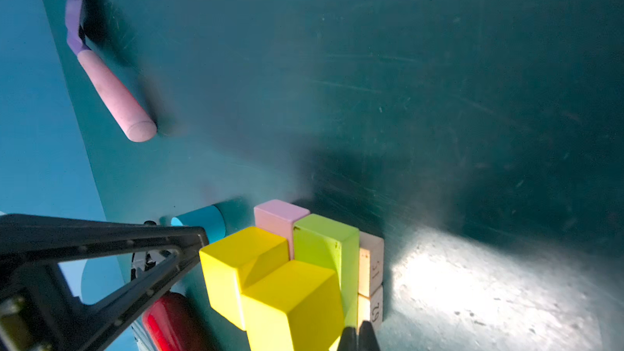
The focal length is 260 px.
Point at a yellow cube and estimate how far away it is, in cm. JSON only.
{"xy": [251, 252], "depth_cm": 11.8}
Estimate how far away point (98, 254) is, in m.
0.111
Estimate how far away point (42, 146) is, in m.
0.431
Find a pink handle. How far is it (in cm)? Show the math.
Location: (132, 118)
Edges: (80, 51), (148, 139)
Span in pixels = √((148 - 80)² + (139 - 51)²) = 111 px
True span ≈ 10.8 cm
Depth = focal length × true span / span in pixels = 260 × 10.8 / 111 = 25.3 cm
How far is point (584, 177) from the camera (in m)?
0.082
